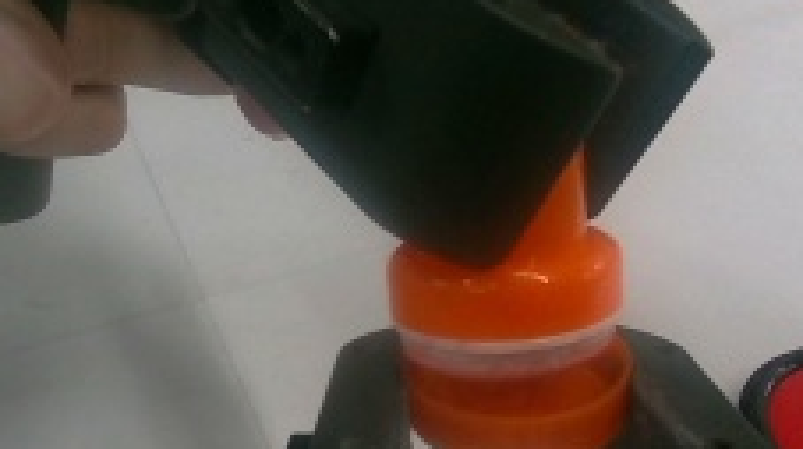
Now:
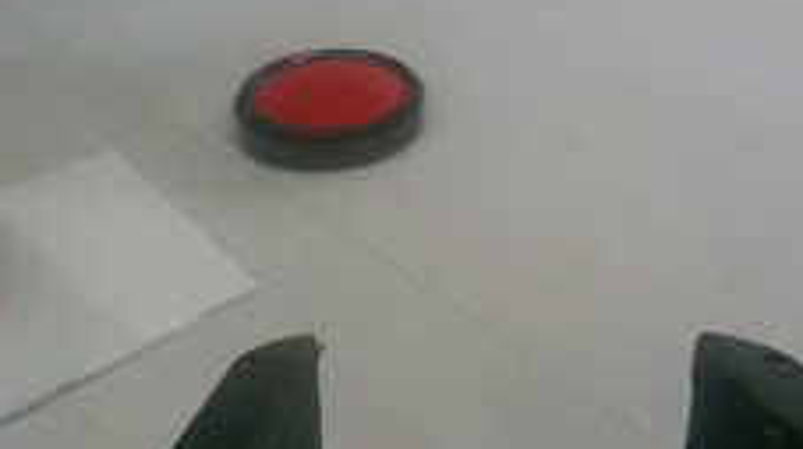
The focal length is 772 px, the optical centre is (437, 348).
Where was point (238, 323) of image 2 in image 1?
out of view
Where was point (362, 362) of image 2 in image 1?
out of view
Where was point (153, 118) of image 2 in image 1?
hidden
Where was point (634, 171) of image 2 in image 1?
out of view
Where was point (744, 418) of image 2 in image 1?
on the gripper
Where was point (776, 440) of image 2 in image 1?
on the gripper
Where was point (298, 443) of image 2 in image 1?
on the gripper
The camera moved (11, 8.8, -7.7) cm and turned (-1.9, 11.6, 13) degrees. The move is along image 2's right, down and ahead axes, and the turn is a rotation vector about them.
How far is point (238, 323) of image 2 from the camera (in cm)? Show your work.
In image 1: out of view, so can't triangulate
Estimated depth: about 21.1 cm
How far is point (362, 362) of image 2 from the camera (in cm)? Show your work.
In image 1: out of view, so can't triangulate
Estimated depth: about 20.0 cm
